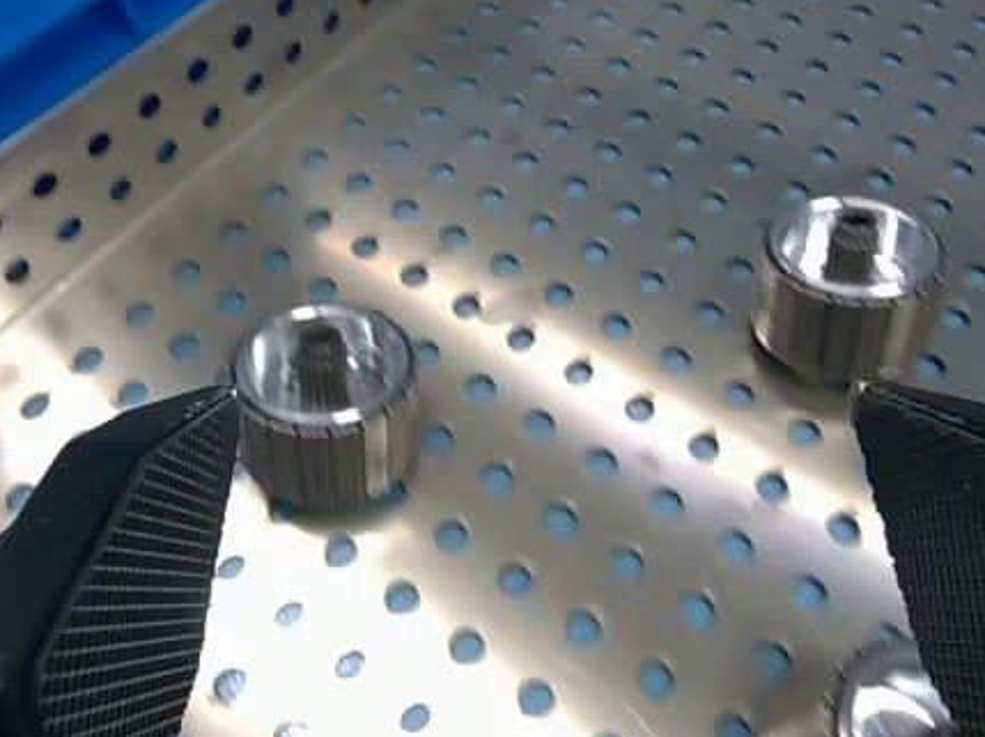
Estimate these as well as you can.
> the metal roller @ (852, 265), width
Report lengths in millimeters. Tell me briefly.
Best guess: 37 mm.
